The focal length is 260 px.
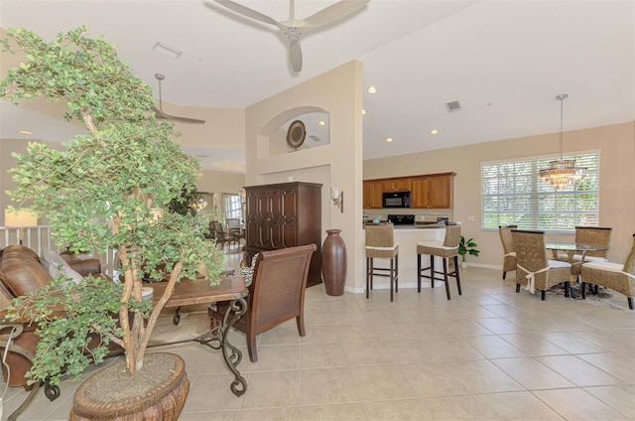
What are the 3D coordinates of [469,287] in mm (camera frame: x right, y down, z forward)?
(2685, 1355, 4574)

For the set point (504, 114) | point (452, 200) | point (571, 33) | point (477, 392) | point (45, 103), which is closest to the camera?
point (477, 392)

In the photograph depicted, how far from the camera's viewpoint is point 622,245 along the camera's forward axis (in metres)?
4.86

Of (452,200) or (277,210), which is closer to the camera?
(277,210)

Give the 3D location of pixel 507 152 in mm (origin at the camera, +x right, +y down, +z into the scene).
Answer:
(4405, -1346, 6016)

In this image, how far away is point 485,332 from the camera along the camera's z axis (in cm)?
284

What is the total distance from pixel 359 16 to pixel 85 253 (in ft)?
16.4

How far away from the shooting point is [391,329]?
9.64ft

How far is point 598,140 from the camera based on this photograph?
5.05m

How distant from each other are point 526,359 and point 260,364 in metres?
2.35

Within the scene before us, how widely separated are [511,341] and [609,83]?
464 centimetres

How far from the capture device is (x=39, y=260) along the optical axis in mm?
2496

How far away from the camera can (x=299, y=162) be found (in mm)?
5062

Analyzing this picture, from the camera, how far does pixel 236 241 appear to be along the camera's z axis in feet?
35.0

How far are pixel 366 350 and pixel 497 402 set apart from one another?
41.1 inches

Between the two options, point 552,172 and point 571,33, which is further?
point 552,172

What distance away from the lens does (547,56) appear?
3.88 meters

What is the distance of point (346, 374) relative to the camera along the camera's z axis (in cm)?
212

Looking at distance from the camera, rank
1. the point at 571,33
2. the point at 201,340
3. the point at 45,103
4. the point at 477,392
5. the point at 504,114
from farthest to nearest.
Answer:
the point at 504,114
the point at 45,103
the point at 571,33
the point at 201,340
the point at 477,392

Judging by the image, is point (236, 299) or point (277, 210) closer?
point (236, 299)

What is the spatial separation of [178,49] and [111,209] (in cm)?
393

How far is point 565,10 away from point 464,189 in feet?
13.0

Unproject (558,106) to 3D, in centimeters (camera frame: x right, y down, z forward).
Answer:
(447, -193, 482)
